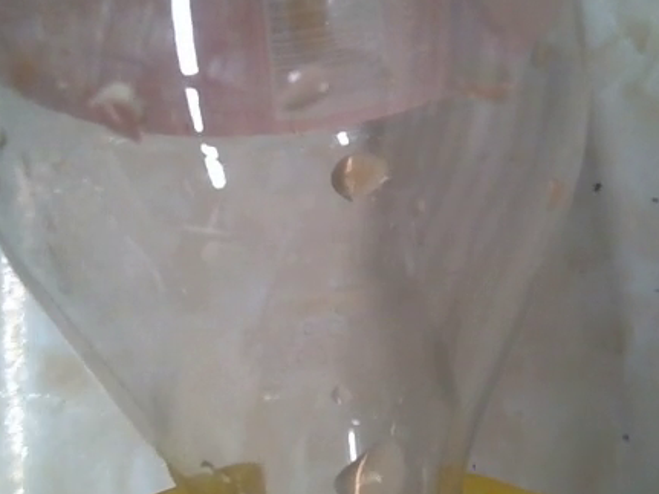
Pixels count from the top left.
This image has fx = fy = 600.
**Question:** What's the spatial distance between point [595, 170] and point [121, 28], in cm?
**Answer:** Close to 16.1 centimetres.

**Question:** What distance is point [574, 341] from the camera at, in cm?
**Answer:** Around 19.0 centimetres.

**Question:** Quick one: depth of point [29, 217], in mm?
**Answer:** It's roughly 179 millimetres from the lens.

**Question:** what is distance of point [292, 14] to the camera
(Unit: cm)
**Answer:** Estimated at 19.5 centimetres.

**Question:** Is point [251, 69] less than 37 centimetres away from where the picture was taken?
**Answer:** yes

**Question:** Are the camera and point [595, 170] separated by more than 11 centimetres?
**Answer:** yes

